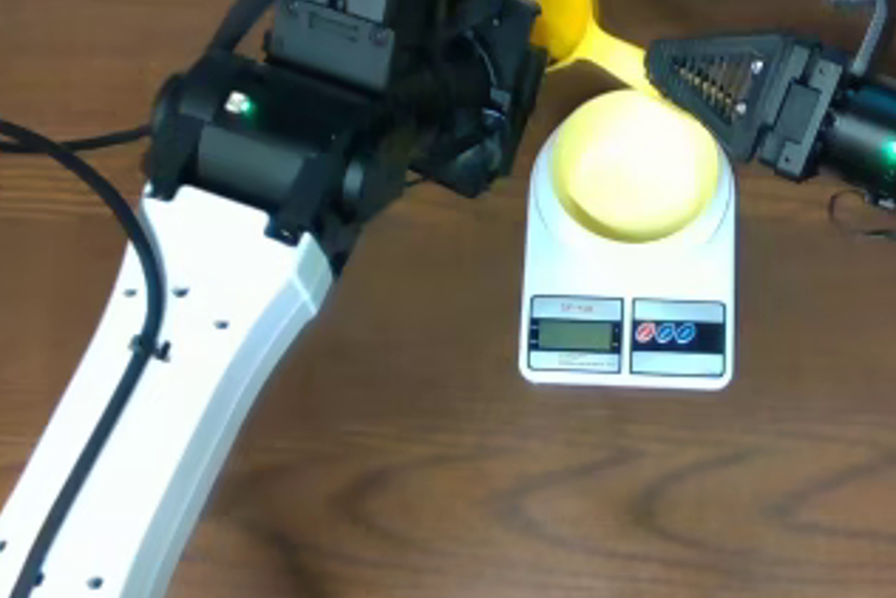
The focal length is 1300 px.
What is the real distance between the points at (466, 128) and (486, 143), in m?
0.027
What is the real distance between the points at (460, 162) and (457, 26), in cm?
6.7
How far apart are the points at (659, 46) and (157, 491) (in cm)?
36.3
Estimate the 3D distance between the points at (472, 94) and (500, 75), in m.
0.029
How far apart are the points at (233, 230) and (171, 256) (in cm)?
2.3
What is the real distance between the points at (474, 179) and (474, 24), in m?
0.076
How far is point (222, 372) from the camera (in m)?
0.443
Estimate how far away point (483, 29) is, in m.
0.612
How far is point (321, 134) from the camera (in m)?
0.461
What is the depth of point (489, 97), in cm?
60.8
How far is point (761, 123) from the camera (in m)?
0.637
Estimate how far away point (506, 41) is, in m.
0.609
